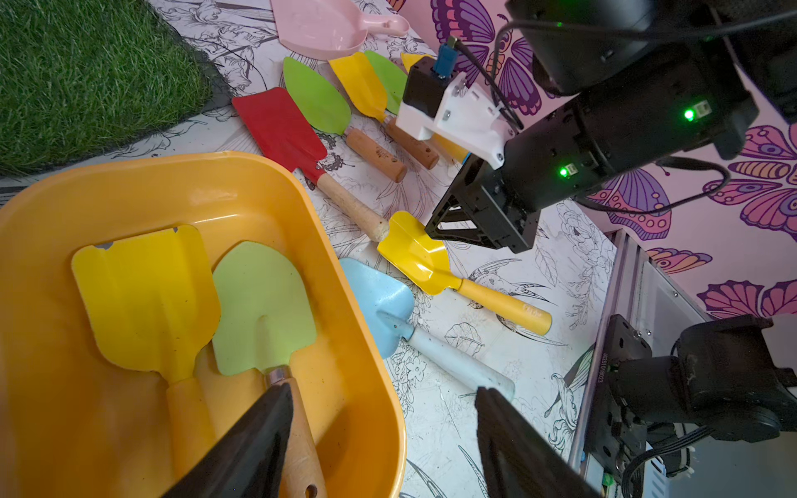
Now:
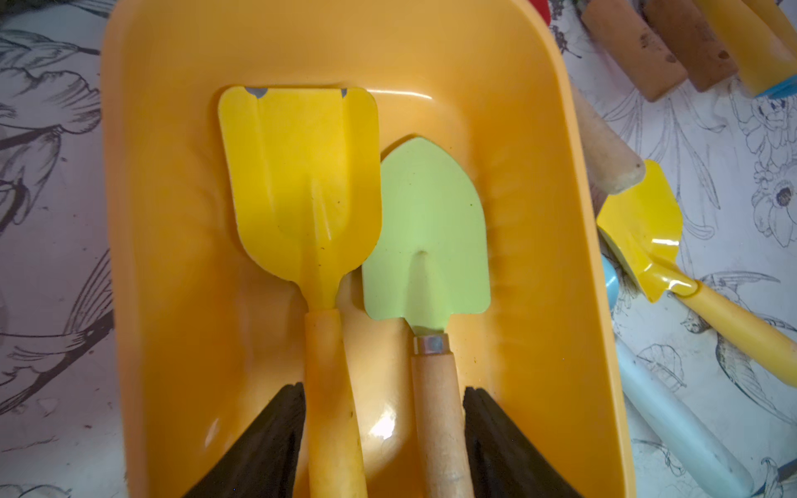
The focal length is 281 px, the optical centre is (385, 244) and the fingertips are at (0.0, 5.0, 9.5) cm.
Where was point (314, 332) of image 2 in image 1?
[174, 400]
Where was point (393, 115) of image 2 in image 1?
[224, 232]
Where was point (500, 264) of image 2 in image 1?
[318, 307]
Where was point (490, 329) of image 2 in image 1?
[328, 353]
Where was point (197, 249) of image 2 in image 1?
[60, 368]
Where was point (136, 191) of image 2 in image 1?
[5, 334]
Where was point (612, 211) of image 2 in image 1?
[386, 250]
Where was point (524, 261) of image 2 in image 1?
[327, 300]
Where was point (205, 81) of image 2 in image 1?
[59, 249]
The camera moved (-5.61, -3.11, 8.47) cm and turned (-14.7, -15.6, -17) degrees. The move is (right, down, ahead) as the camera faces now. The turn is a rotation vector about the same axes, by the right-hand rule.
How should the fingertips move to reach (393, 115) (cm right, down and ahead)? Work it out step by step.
Same point in image 1: (224, 232)
Lens distortion: small
With the camera's turn undone = (224, 232) rotated by (14.7, 15.6, 17) degrees = (327, 129)
Disparity in x = 327 - 393 = -66 px
Pixels from centre = 327 - 385 = -58 px
Depth = (focal length * move right - pixels from centre * move ahead) / disparity = (281 * (-5.61) - (-58) * 8.47) / (-66) = (-1576.41 - (-491.26)) / (-66) = -1085.15 / (-66) = 16.4 cm
Right of the camera ~ 0.4 cm
Down from the camera ~ -7.1 cm
From the fingertips = (right, down, depth) - fingertips = (0.4, -7.1, 16.4) - (0.0, 5.0, 9.5) = (0.4, -12.1, 6.9) cm
Would the fingertips close on that exact spot? no
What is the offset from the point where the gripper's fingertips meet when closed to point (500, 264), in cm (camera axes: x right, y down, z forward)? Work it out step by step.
Same point in image 1: (318, 307)
Lens distortion: small
With the camera's turn undone = (318, 307) rotated by (14.7, 15.6, 17) degrees = (391, 224)
Disparity in x = 391 - 500 = -109 px
Pixels from centre = 391 - 385 = 6 px
Depth = (focal length * move right - pixels from centre * move ahead) / disparity = (281 * (-5.61) - 6 * 8.47) / (-109) = (-1576.41 - 50.82) / (-109) = -1627.23 / (-109) = 14.9 cm
Right of the camera = (x - centre x) * depth / focal length = (500 - 385) * 14.9 / 281 = 6.1 cm
Down from the camera = (y - centre y) * depth / focal length = (264 - 244) * 14.9 / 281 = 1.1 cm
From the fingertips = (right, down, depth) - fingertips = (6.1, 1.1, 14.9) - (0.0, 5.0, 9.5) = (6.1, -3.9, 5.4) cm
Would the fingertips close on that exact spot? no
